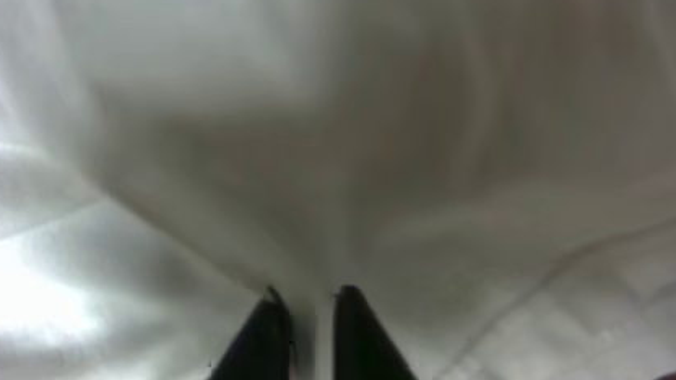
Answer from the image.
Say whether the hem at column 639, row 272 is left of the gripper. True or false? False
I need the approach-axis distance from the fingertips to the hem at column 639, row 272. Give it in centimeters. 2 centimeters
